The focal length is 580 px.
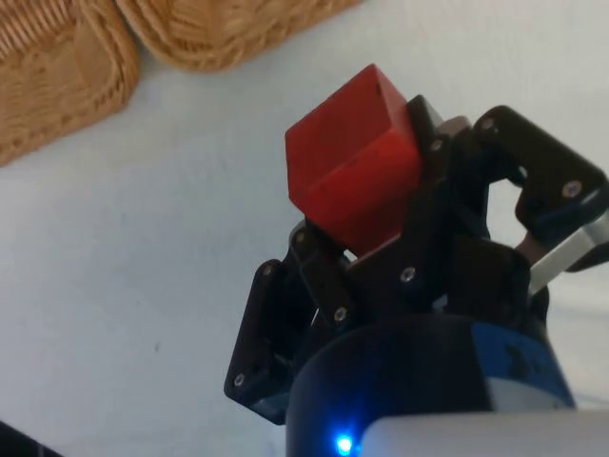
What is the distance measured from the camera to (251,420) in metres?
0.71

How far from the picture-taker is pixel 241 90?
0.40 m

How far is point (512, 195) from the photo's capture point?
494 mm

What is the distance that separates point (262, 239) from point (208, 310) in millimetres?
106

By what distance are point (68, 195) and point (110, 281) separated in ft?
0.32

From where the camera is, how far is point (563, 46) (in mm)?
403

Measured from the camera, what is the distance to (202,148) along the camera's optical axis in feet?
1.42

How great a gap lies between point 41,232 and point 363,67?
0.29m

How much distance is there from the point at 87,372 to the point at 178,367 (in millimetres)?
93

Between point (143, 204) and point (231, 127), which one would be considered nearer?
point (231, 127)

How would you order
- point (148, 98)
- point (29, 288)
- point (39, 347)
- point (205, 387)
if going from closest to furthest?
1. point (148, 98)
2. point (29, 288)
3. point (39, 347)
4. point (205, 387)

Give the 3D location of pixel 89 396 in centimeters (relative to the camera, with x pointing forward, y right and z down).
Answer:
(64.1, -23.8, 17.3)

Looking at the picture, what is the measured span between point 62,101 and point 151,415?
1.448 ft

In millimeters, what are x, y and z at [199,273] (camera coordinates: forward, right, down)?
(524, -97, 31)

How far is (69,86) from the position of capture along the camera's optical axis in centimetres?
34.9

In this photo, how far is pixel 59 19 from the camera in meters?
0.35

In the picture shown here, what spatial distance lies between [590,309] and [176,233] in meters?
0.43

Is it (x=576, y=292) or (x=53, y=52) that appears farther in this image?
(x=576, y=292)

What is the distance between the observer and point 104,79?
327 millimetres

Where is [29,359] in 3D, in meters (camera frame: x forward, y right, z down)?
(0.587, -0.279, 0.121)

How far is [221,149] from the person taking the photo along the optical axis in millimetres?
434

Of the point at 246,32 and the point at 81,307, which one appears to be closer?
the point at 246,32

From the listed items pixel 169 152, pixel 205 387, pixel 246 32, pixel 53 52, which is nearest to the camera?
pixel 246 32
